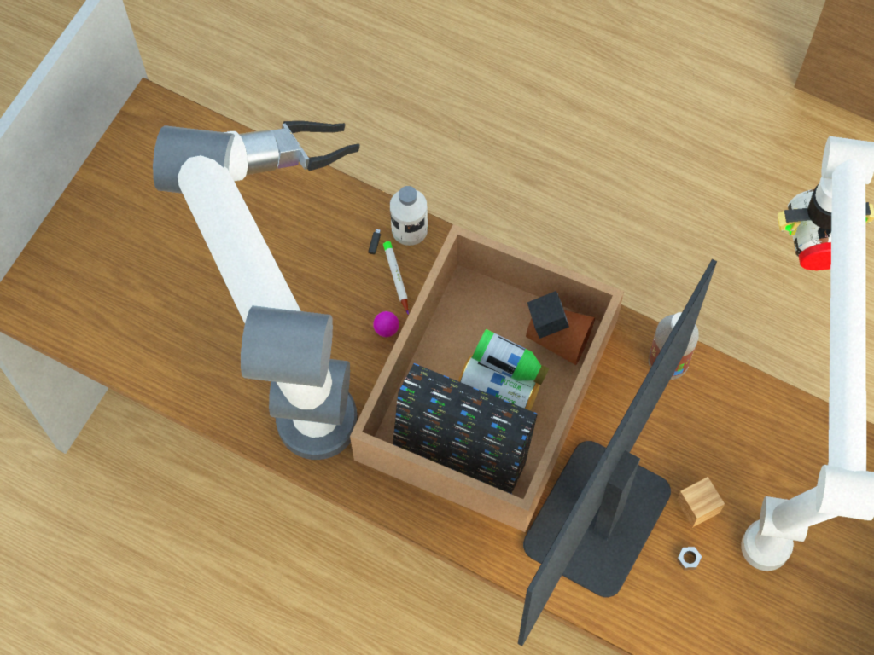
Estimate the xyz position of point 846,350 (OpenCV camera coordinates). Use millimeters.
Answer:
(519, 30, 2093)

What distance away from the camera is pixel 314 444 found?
2645 mm

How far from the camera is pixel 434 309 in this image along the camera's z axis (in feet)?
9.027

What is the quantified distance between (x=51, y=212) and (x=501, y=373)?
843 mm

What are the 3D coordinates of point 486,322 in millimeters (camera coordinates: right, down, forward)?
(84, -8, 2759)

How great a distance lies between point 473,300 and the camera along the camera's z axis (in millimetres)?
2775

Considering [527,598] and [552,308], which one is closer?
[527,598]

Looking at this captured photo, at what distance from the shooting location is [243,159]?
2.556 metres

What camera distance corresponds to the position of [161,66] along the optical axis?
12.438 ft

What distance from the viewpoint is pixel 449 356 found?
2.737 metres

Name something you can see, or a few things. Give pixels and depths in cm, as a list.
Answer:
- monitor (608, 489): 239.0 cm
- box (463, 428): 253.1 cm

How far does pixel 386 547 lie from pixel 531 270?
0.882 metres

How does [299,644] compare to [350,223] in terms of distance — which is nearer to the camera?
[350,223]

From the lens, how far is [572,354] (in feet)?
8.763

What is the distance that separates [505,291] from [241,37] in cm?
133.2

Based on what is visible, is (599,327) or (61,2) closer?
(599,327)

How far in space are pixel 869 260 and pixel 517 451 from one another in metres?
1.385

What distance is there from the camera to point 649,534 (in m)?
2.609
